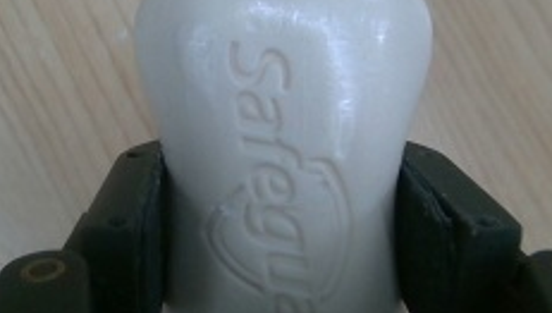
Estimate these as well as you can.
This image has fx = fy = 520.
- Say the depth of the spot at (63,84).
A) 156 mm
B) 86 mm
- A)
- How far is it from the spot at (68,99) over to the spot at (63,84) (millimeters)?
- 5 mm
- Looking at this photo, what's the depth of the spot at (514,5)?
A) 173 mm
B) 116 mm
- A)
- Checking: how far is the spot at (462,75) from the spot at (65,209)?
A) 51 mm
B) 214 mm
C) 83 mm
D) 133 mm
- D)
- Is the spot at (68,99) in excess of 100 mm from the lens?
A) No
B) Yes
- B)
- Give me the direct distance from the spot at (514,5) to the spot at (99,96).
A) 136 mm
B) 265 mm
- A)
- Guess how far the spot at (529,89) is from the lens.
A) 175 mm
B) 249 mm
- A)
